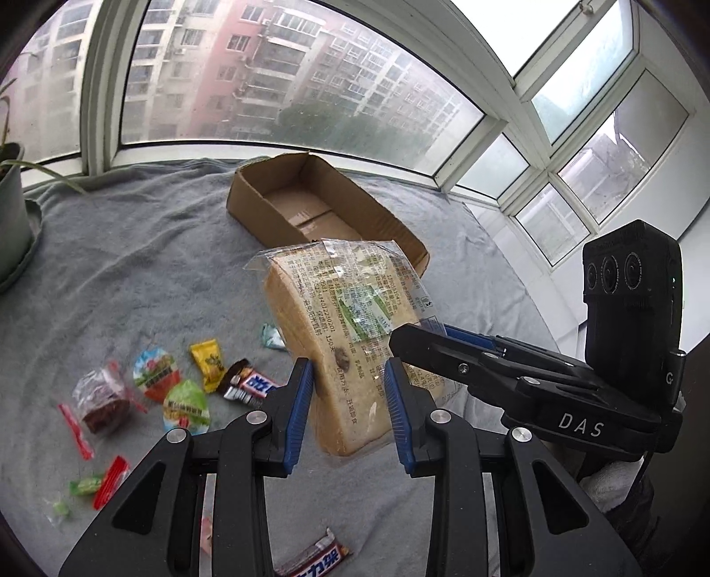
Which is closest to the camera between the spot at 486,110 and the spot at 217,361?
The spot at 217,361

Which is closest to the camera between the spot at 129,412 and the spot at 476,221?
The spot at 129,412

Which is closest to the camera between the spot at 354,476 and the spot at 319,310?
The spot at 319,310

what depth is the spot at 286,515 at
Approximately 17.0cm

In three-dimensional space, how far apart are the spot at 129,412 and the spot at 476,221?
Approximately 98.3cm

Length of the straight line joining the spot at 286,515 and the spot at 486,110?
Approximately 90.6cm

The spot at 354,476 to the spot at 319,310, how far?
Approximately 18.9cm

